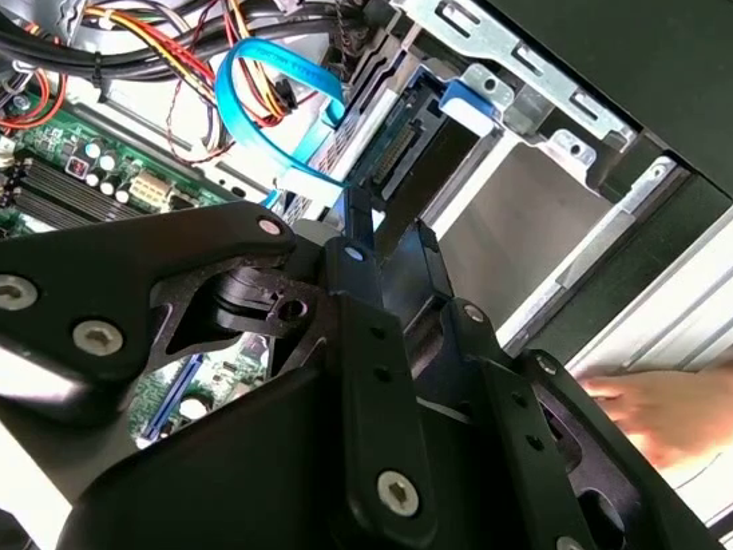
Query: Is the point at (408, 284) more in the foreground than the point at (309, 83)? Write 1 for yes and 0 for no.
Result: 1
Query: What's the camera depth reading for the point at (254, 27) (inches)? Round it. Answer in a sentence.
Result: The photo places the point at (254, 27) at a depth of 9 inches.
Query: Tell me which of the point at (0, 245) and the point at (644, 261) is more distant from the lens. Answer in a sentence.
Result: Of the point at (0, 245) and the point at (644, 261), the one with the larger depth is the point at (644, 261).
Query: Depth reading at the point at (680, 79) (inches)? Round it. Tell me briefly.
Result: The point at (680, 79) is at a depth of 6 inches.
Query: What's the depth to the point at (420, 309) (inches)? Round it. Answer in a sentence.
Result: The point at (420, 309) appears at a camera distance of 5 inches.
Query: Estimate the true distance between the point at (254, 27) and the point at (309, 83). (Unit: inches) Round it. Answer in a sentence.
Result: The vector from the point at (254, 27) to the point at (309, 83) has a length of 2 inches.
